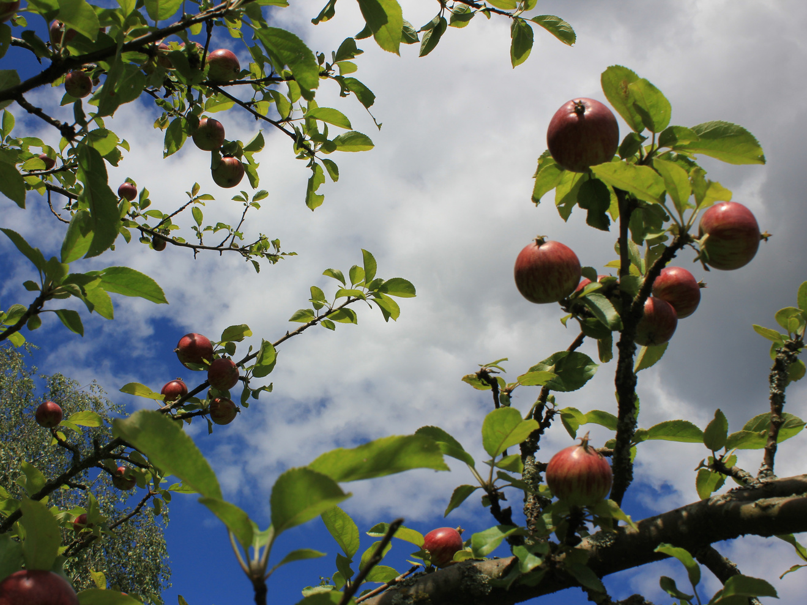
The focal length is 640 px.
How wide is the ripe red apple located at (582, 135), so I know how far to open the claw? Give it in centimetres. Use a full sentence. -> Side to side, the width of the ripe red apple located at (582, 135) is about 6.0 cm.
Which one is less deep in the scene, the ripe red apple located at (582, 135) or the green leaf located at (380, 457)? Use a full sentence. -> Between the ripe red apple located at (582, 135) and the green leaf located at (380, 457), the one more in the foreground is the green leaf.
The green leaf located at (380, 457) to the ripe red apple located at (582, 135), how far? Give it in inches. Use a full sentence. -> Taking depth into account, the green leaf located at (380, 457) and the ripe red apple located at (582, 135) are 14.0 in apart.
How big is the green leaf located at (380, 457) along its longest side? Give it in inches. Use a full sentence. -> The span of the green leaf located at (380, 457) along its longest direction is 2.7 in.
